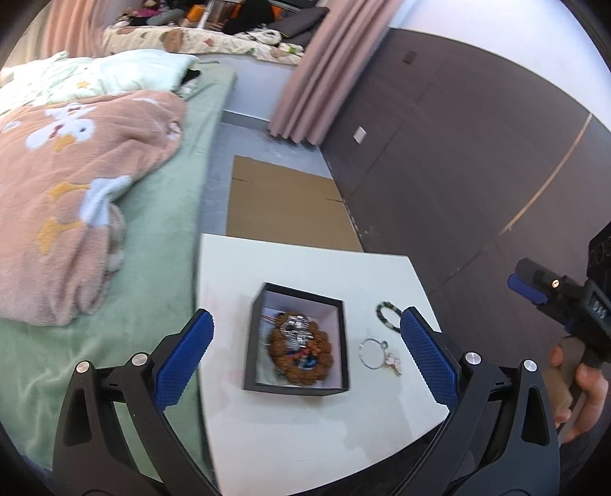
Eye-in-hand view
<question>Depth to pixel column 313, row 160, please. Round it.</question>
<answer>167 cm</answer>
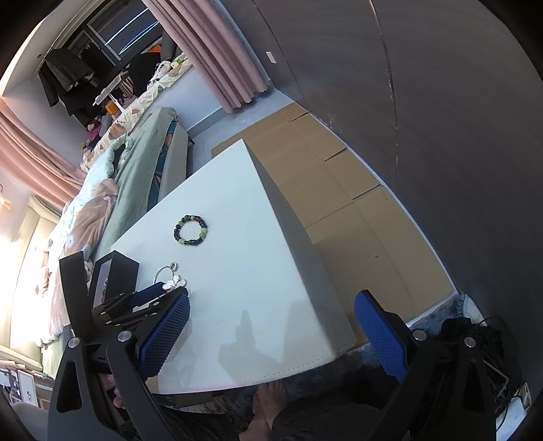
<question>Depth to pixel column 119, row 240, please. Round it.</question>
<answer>43 cm</answer>
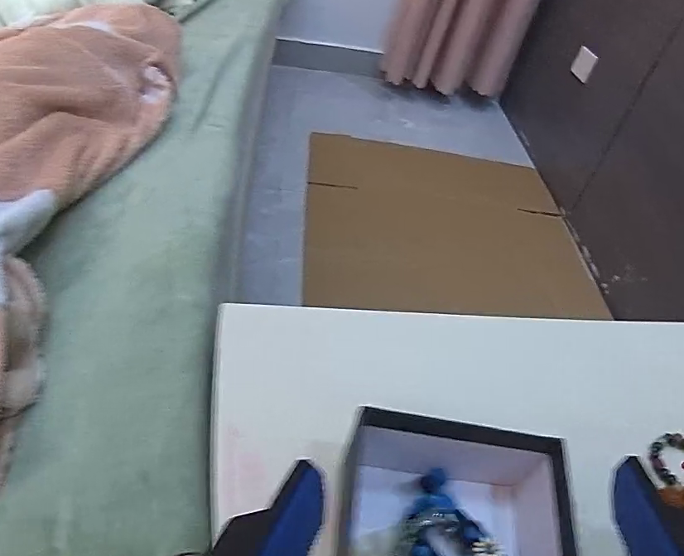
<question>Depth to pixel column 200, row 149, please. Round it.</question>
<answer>48 cm</answer>
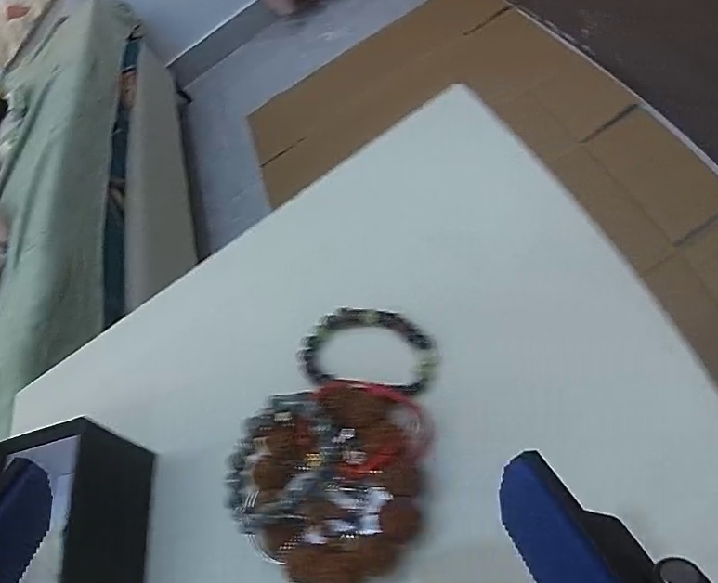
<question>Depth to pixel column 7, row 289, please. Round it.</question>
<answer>59 cm</answer>
